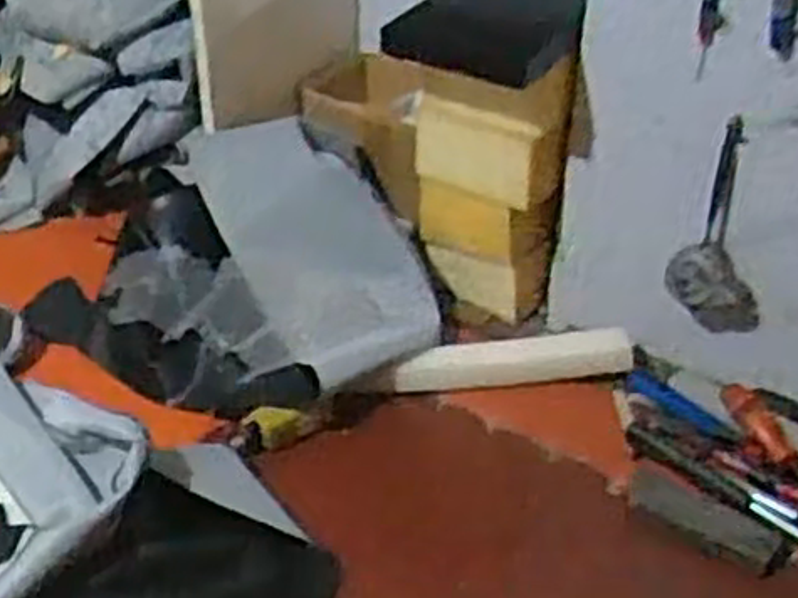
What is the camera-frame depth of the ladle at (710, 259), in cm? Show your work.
Opposite edges: (729, 121), (747, 334)
Real size parallel to the image plane: about 21.9 cm
Size in the image = sqrt((747 - 729)^2 + (334 - 121)^2) = 214 px
Focal length: about 1150 px
Distance = focal length * real size / size in the image = 1150 * 21.9 / 214 = 117.7 cm
